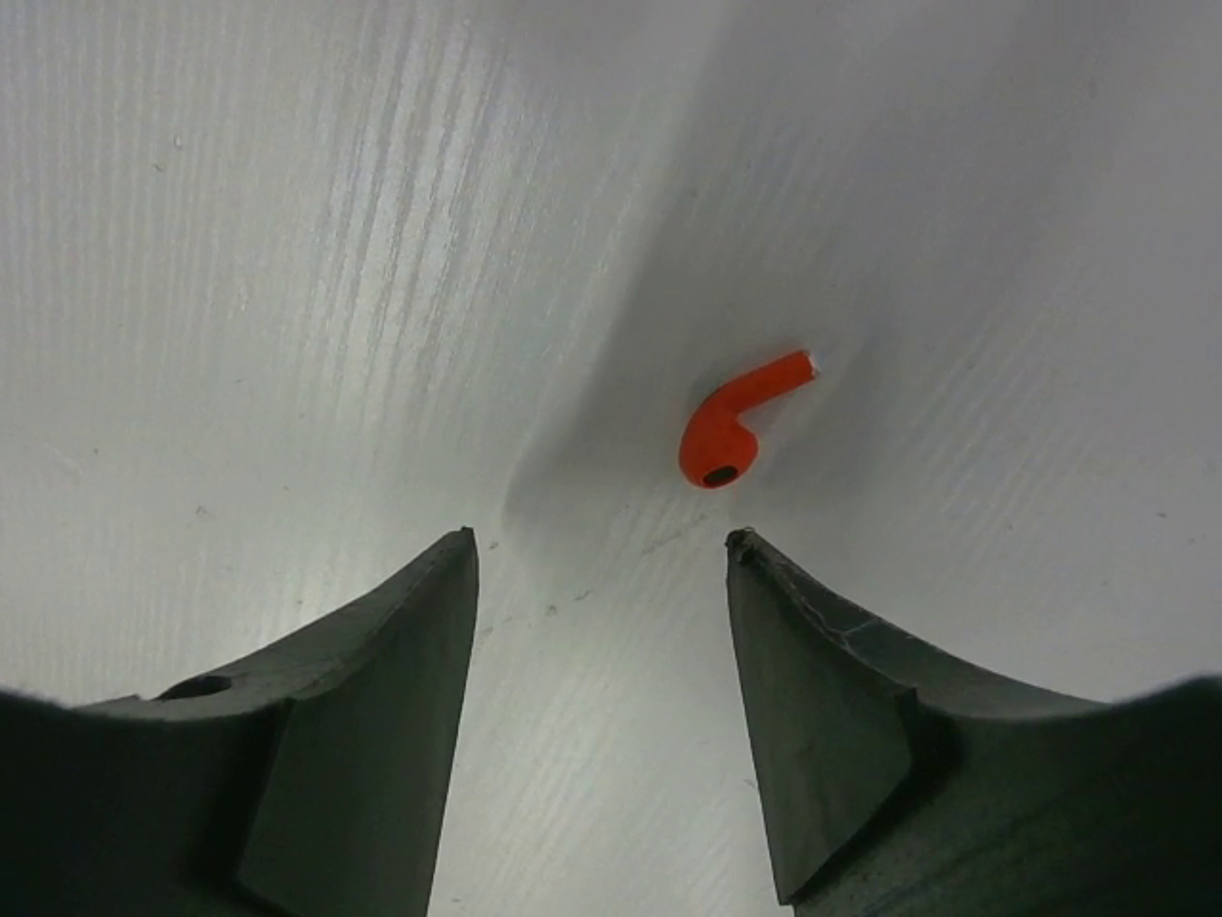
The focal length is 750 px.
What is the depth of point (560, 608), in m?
0.174
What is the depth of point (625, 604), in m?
0.172
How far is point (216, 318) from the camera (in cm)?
15.2
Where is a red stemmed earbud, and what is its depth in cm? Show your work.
Position in the image: (718, 447)
Edges: (692, 480), (782, 357)
Apparent size = √((782 − 692)² + (480 − 357)²) = 152 px
Real size ≈ 2.9 cm
Distance = focal length × real size / apparent size = 750 × 2.9 / 152 = 14.3 cm
